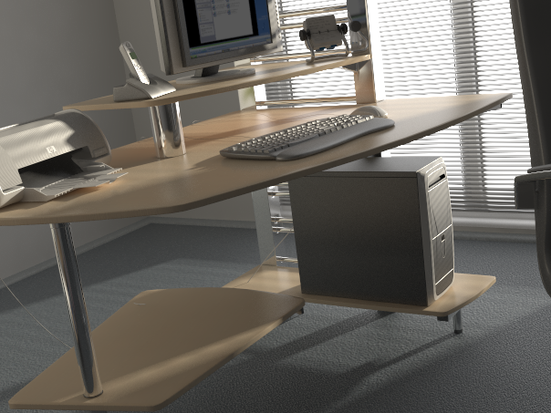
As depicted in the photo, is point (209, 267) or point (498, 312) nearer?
point (498, 312)

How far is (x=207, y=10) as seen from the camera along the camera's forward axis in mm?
2308

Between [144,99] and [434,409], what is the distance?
3.65 feet

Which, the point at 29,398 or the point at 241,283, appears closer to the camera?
the point at 29,398

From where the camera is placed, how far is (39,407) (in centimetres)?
182

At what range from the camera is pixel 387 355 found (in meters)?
2.50

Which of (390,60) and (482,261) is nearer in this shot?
(482,261)

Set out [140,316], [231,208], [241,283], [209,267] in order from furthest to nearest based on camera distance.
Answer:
[231,208], [209,267], [241,283], [140,316]

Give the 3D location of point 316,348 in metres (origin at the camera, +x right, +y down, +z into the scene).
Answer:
(0.13, 0.46, 2.60)

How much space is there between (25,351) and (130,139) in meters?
1.75

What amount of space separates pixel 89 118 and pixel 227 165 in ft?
1.35

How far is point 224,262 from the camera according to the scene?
11.9 feet

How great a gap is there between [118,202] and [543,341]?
1.45 meters

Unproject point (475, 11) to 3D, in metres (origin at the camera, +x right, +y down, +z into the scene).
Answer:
(0.81, -0.79, 3.32)

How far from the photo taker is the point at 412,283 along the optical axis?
8.13ft

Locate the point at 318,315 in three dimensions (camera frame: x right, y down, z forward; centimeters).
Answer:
(15, 39, 287)

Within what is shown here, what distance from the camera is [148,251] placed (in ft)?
12.9

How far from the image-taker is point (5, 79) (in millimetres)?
3667

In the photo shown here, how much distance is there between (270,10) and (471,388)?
50.1 inches

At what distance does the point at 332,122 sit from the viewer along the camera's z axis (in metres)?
2.17

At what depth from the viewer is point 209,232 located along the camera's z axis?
413 cm

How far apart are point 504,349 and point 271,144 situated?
1020 millimetres

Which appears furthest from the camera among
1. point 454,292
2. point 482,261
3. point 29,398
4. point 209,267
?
point 209,267
